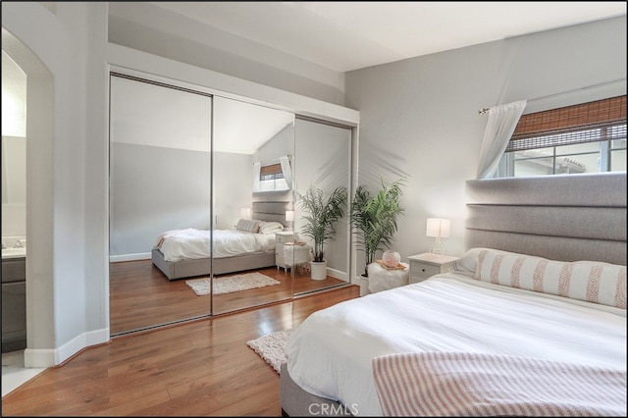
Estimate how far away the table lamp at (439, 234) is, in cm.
257.2
